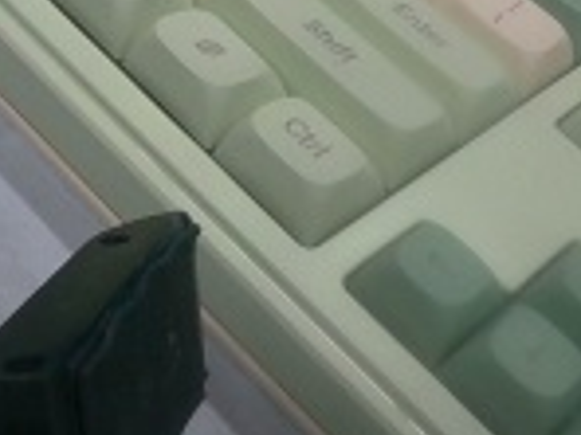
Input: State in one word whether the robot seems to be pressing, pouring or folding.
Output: pressing
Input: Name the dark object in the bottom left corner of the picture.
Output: a black gripper finger
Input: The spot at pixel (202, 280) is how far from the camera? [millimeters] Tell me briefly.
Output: It's about 137 millimetres away.
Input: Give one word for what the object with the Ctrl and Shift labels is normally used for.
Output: typing
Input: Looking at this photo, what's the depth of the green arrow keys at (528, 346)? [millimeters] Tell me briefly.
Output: That's 119 millimetres.
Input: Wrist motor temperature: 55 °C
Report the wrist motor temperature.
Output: 55 °C
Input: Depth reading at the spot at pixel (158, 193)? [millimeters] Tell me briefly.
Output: Its depth is about 137 millimetres.
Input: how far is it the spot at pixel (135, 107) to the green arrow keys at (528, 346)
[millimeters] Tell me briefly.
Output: Close to 73 millimetres.
